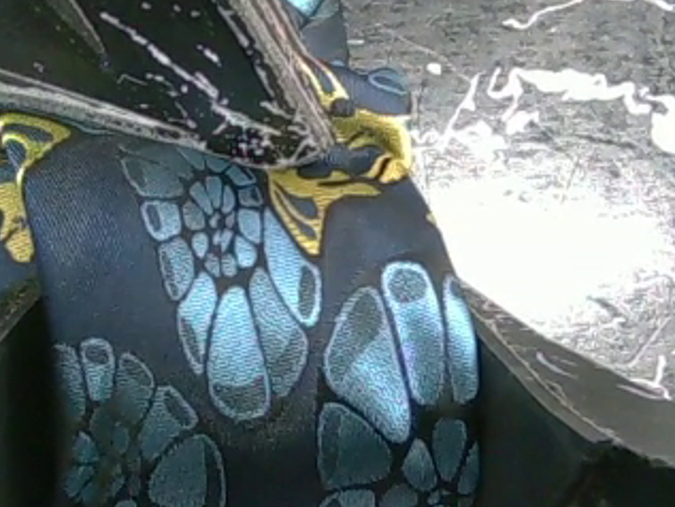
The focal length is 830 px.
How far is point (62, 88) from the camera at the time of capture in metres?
0.112

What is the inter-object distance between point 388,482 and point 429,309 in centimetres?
2.4

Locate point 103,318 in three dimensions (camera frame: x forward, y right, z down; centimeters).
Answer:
(11.3, -3.2, 0.9)

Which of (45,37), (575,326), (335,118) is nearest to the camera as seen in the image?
(45,37)

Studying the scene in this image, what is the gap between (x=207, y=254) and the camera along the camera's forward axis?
11.8 cm

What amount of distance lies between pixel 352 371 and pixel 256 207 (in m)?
0.028

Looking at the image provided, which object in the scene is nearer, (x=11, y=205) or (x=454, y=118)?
(x=11, y=205)

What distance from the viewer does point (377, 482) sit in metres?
0.117

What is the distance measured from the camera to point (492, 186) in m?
0.171

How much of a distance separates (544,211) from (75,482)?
0.105 meters

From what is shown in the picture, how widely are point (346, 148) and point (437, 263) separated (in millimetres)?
23

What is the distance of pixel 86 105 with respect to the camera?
114 millimetres

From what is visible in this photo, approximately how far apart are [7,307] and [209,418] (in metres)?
0.033

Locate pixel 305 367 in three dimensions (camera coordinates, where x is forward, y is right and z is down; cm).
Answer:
(11.5, -0.5, 1.5)

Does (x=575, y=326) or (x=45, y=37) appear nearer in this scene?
(x=45, y=37)

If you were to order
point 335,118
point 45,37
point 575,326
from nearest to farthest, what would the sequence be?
1. point 45,37
2. point 335,118
3. point 575,326

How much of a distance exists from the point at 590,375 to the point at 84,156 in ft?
0.247

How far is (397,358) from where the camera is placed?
117 mm

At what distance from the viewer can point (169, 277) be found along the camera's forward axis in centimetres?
11.6

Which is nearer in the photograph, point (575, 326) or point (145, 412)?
point (145, 412)

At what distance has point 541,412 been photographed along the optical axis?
0.093m

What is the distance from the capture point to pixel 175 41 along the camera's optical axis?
109 millimetres

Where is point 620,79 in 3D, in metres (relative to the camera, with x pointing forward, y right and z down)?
(0.177, 0.059, -0.037)
